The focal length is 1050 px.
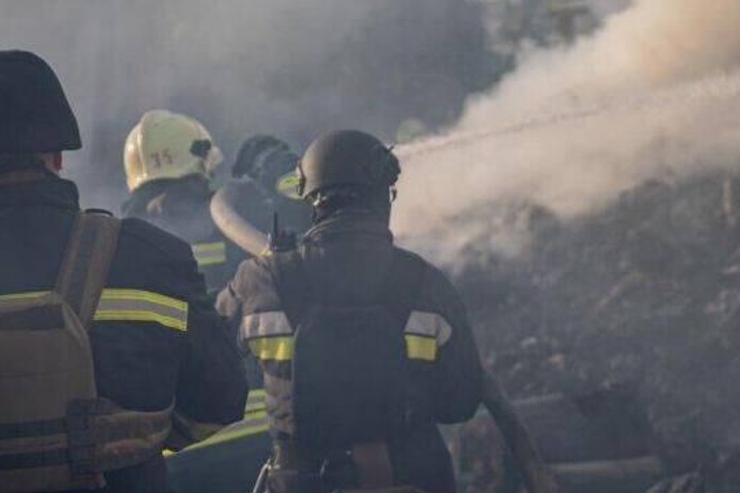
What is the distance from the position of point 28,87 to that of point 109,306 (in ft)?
2.04

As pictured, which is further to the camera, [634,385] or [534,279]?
[534,279]

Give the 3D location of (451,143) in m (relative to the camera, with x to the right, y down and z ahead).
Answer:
(0.74, -0.94, 9.68)

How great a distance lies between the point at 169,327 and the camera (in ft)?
8.72

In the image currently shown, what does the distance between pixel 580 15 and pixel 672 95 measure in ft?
24.2

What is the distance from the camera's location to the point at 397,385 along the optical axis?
3434 mm

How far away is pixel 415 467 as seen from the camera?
3.46m

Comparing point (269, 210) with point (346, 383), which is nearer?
point (346, 383)

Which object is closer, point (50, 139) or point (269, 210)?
point (50, 139)

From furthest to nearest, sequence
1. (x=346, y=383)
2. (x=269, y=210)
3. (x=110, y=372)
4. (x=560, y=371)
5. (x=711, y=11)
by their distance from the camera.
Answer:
(x=711, y=11)
(x=560, y=371)
(x=269, y=210)
(x=346, y=383)
(x=110, y=372)

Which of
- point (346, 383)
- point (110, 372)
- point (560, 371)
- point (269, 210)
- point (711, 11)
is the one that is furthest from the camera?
point (711, 11)

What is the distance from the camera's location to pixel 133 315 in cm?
260

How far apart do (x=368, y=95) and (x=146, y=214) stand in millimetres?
11984

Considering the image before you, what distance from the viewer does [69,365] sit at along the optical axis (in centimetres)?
250

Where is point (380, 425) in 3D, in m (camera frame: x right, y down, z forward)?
(0.04, 0.59, 3.45)

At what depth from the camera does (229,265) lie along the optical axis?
5403 mm

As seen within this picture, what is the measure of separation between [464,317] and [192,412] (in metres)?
1.19

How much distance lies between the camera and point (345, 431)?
3.45 metres

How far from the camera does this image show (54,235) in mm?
2619

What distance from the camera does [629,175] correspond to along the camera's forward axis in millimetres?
9196

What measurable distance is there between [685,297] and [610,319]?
1.93ft

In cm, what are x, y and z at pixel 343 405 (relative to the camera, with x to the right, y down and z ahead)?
(-8, 52, 344)

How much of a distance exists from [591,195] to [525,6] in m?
11.0
